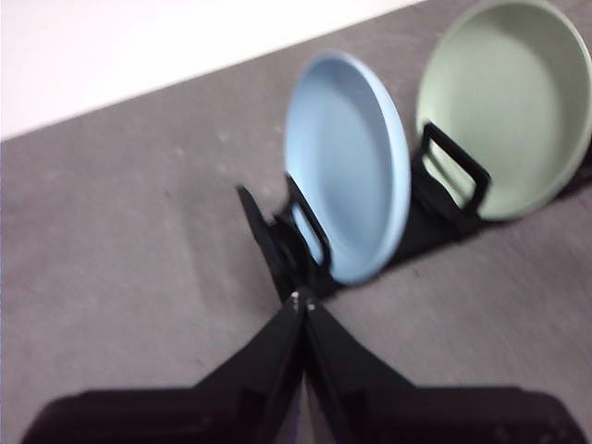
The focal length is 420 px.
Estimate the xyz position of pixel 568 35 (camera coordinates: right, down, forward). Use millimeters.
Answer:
(226, -159, 357)

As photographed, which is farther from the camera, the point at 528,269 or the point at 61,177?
the point at 61,177

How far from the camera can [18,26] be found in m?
0.601

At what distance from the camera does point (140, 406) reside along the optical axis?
54 millimetres

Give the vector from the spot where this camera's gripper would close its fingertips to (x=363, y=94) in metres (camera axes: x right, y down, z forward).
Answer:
(0.050, -0.132, 0.212)

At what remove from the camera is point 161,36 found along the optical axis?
2.236 feet

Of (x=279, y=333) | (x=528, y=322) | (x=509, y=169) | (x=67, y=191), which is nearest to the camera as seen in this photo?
(x=279, y=333)

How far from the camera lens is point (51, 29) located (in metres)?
0.618

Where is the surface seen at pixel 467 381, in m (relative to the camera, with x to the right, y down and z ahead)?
(0.132, 0.128, 0.339)

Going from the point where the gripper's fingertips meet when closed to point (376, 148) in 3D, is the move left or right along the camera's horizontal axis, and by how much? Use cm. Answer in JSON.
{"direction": "right", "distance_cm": 6.1}

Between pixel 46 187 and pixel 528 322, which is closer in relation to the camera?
pixel 528 322

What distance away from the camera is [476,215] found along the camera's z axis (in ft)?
1.359

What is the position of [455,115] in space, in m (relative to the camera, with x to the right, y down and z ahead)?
(0.166, -0.117, 0.460)

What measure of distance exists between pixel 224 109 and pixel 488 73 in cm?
39.0

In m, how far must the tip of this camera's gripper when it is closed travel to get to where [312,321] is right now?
0.024

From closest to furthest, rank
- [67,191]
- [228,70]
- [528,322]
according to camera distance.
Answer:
[528,322], [67,191], [228,70]

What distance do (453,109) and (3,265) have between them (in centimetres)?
55.4

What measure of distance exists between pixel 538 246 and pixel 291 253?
242 millimetres

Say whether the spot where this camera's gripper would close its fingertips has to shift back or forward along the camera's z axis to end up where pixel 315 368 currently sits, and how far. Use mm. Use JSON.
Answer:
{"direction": "back", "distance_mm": 35}

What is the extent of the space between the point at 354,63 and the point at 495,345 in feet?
0.847

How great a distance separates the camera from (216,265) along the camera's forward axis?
0.459 meters

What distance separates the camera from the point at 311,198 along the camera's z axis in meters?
0.439

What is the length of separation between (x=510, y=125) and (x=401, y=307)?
0.685 feet

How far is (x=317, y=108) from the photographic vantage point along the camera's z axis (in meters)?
0.409

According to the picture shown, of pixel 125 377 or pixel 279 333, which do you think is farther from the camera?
pixel 125 377

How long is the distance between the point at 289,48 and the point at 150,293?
52.4 cm

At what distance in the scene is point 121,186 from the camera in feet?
1.874
